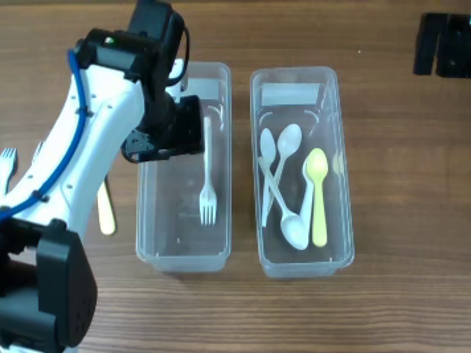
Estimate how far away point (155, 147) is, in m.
0.753
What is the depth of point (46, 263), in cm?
46.8
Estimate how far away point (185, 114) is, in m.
0.754
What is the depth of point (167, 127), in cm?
72.0
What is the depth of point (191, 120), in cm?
75.1
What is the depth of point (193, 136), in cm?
74.5
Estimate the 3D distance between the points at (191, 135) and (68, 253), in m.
0.323
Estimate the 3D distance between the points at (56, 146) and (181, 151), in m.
0.259
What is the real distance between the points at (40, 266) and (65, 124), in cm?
13.6
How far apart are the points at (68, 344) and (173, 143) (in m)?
0.321
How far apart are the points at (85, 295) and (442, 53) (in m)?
0.459
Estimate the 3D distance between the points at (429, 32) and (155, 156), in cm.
35.7
